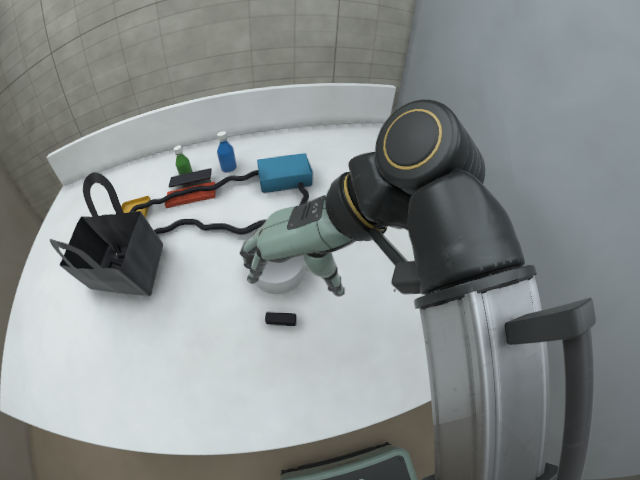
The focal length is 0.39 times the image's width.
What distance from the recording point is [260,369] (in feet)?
1.338

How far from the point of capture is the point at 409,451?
796mm

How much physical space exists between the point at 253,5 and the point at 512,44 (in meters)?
1.108

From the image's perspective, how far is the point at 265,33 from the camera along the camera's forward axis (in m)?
0.911

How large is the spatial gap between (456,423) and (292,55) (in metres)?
1.425

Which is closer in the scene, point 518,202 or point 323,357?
point 323,357

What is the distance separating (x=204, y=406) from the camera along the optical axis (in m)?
0.351

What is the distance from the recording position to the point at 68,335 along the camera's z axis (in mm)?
373

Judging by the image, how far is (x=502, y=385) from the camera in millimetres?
87

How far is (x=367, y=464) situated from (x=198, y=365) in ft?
2.239

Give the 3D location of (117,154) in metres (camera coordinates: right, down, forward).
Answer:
(-0.834, -0.352, 0.757)

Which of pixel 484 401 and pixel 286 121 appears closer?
pixel 484 401

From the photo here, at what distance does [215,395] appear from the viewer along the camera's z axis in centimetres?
36.8

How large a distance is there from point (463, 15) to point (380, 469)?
1.811 m

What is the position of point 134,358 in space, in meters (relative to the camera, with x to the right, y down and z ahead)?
(-0.387, 0.247, 0.383)

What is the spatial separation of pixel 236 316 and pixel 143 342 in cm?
22.3

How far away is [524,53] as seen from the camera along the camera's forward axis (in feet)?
1.616

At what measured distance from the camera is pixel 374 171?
177 mm

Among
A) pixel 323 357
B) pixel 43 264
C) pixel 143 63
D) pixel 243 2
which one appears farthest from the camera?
pixel 143 63

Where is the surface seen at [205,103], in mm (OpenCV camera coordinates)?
(-415, -494, 753)

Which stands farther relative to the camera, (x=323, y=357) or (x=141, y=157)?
(x=141, y=157)

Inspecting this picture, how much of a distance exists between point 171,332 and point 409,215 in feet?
1.648

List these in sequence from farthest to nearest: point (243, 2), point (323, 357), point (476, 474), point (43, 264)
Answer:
point (243, 2), point (43, 264), point (323, 357), point (476, 474)
